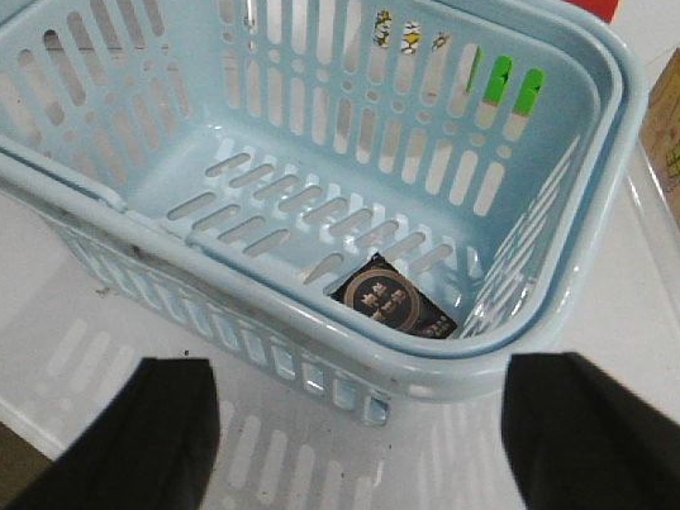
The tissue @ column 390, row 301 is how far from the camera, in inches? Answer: About 15.8in.
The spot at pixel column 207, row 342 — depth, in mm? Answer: About 415mm.
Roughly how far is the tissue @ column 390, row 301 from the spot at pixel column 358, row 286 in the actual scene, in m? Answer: About 0.023m.
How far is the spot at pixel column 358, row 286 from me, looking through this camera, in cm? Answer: About 40.5cm.
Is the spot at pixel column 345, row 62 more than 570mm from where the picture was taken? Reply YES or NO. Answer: NO.
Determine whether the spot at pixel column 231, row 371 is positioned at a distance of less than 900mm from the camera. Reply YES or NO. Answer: YES.
